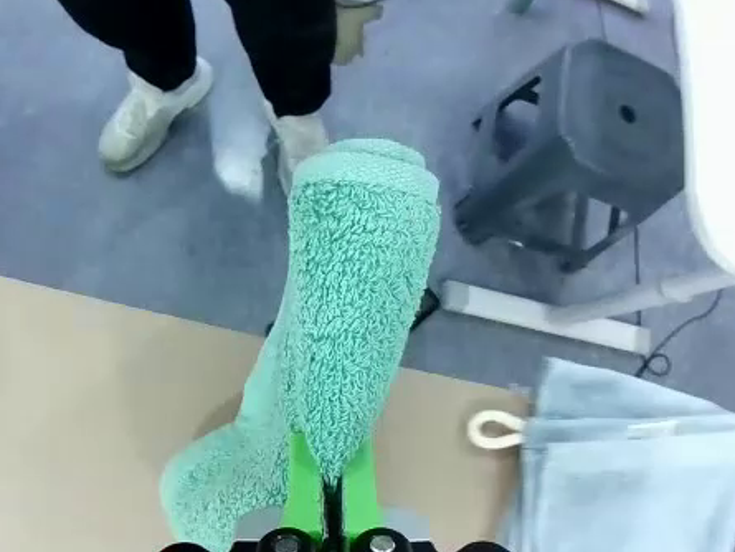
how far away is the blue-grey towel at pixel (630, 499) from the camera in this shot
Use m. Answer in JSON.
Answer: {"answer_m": 0.31}
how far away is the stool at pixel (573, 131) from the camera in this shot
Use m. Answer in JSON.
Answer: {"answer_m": 0.91}
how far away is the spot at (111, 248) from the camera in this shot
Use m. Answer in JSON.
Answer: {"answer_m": 1.16}
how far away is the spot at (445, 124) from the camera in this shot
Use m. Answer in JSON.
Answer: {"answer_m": 1.35}
